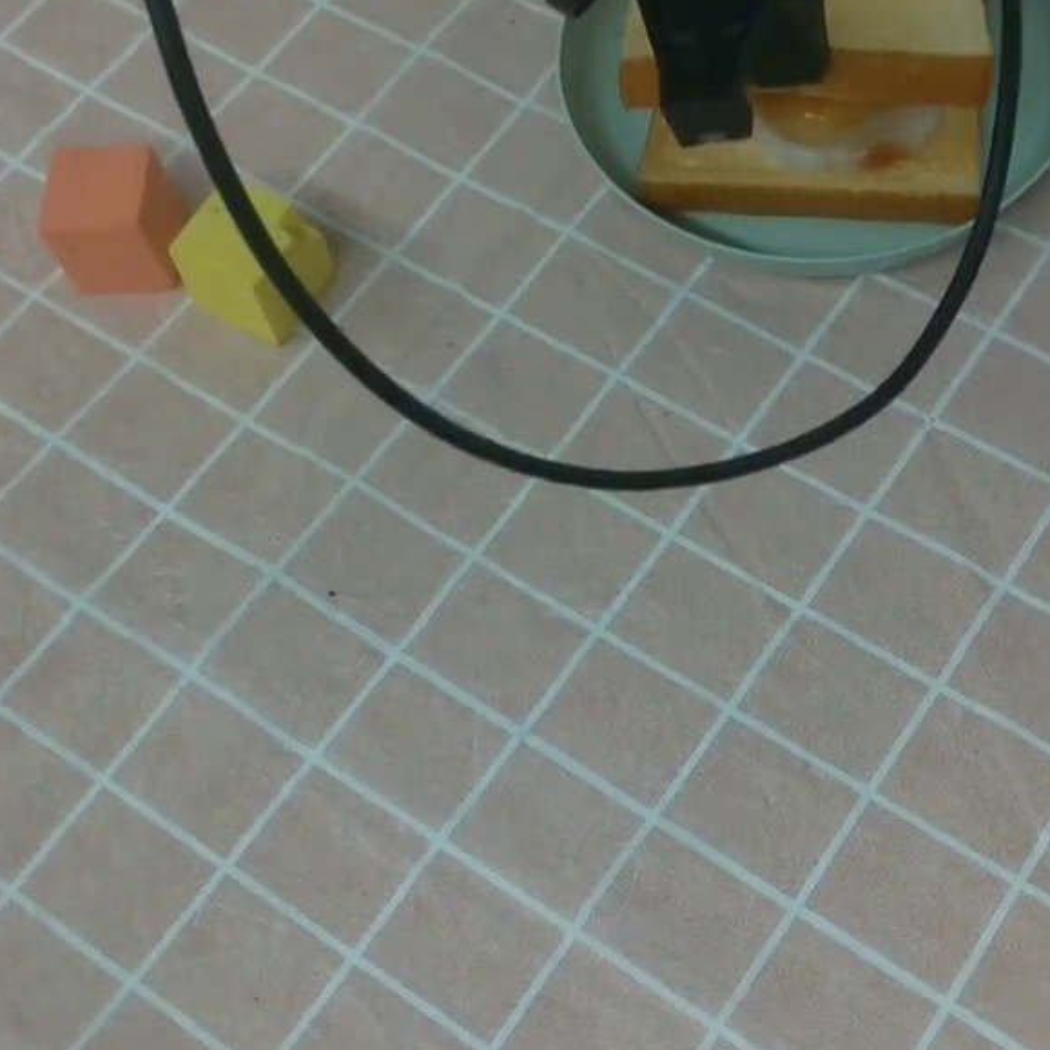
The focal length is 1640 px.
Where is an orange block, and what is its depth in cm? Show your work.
Pixel: (115, 214)
Endpoints: (38, 218), (187, 218)
Span in the image = 187 − 38 = 149 px
Physical span ≈ 4.9 cm
Depth = focal length × physical span ÷ span in the image = 1640 × 4.9 ÷ 149 = 53.9 cm
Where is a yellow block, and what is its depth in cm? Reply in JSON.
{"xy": [218, 296], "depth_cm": 55.3}
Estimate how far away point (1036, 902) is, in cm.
45.8
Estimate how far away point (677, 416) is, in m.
0.537
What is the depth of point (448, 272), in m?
0.571
